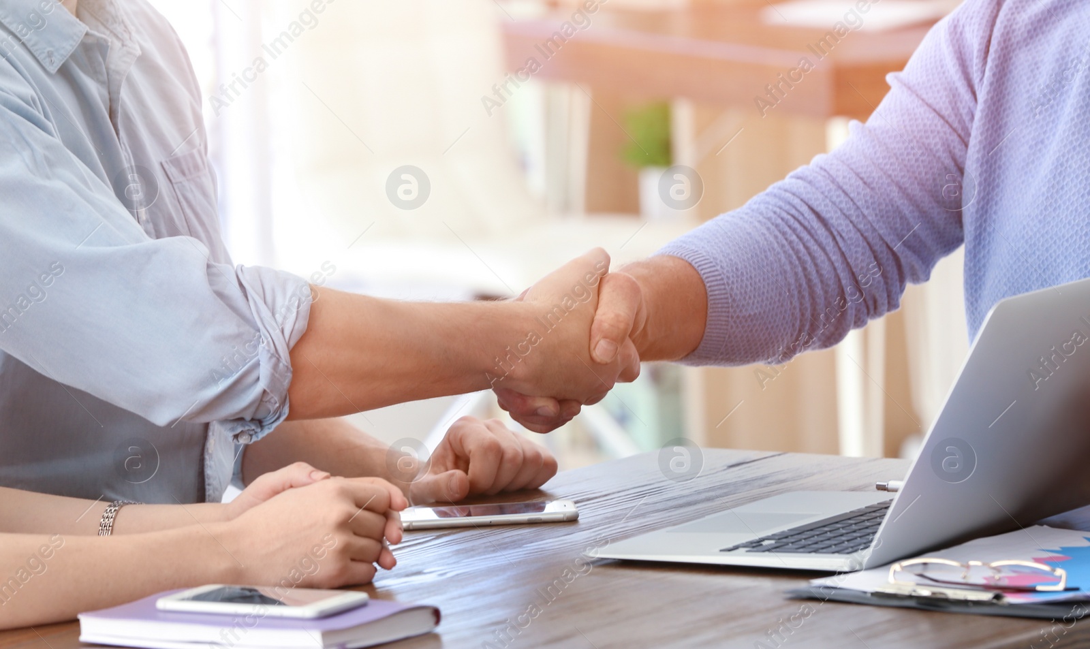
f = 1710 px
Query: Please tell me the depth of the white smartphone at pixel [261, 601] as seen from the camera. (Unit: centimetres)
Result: The camera is 113.2 centimetres from the white smartphone at pixel [261, 601].
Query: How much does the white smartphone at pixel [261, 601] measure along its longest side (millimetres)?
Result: Maybe 138 millimetres.
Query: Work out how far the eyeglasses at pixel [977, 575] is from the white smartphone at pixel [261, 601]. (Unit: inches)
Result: 19.0 inches
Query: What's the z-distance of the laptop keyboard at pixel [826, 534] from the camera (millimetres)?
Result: Close to 1294 millimetres.
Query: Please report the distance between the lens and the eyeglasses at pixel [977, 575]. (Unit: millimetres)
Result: Roughly 1160 millimetres from the viewpoint.
